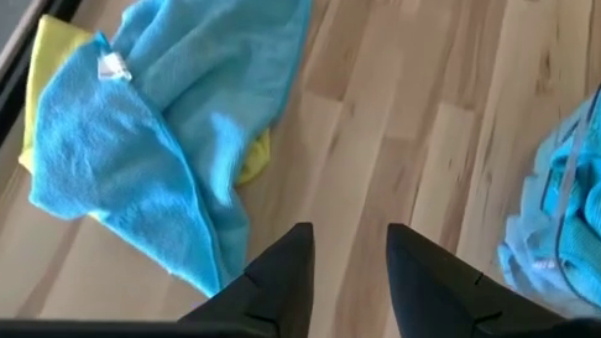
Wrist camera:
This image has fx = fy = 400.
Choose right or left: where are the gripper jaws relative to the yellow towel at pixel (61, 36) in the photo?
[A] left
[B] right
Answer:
B
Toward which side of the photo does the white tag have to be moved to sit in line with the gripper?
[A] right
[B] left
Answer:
A
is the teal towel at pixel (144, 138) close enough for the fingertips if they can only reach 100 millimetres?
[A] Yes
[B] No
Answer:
B
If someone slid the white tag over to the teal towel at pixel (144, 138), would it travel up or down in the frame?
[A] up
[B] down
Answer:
B
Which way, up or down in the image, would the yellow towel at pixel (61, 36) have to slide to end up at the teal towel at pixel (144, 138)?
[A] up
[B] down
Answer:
B
